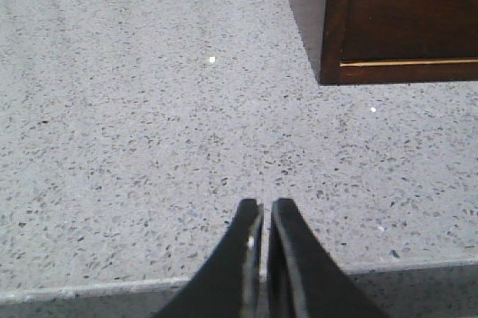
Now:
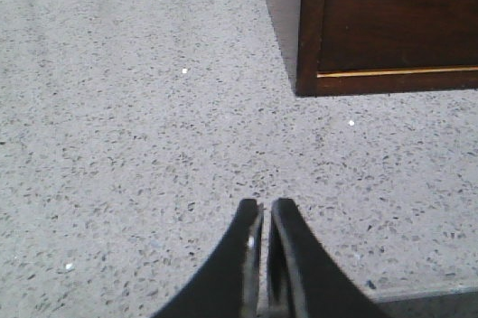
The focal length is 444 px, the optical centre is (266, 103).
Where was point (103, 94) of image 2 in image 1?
[137, 79]
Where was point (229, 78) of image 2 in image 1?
[255, 66]
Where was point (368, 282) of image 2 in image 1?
[391, 251]
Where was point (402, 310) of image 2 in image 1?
[424, 278]
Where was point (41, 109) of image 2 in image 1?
[79, 92]
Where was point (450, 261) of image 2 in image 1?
[469, 235]
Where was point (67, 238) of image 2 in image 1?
[111, 206]
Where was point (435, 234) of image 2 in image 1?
[455, 211]
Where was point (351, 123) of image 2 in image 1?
[373, 110]
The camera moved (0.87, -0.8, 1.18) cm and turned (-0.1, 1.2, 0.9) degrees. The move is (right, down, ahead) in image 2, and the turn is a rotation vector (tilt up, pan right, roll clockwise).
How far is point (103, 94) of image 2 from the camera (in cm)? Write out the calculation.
Match in image 1: (137, 79)
Lens distortion: small
With the camera's turn undone = (137, 79) rotated by (0.1, -1.2, -0.9) degrees = (126, 80)
Parallax in x = 126 - 103 = 23 px
Pixels from centre = 126 - 266 = -140 px
Depth = (focal length · move right - pixels from centre · move ahead) / parallax = (444 · 0.87 - (-140) · 1.18) / 23 = (386.28 - (-165.2)) / 23 = 551.48 / 23 = 24.0 cm
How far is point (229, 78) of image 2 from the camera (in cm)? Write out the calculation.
Match in image 1: (255, 66)
Lens distortion: small
With the camera's turn undone = (255, 66) rotated by (0.1, -1.2, -0.9) degrees = (245, 65)
Parallax in x = 245 - 229 = 16 px
Pixels from centre = 245 - 266 = -21 px
Depth = (focal length · move right - pixels from centre · move ahead) / parallax = (444 · 0.87 - (-21) · 1.18) / 16 = (386.28 - (-24.78)) / 16 = 411.06 / 16 = 25.7 cm
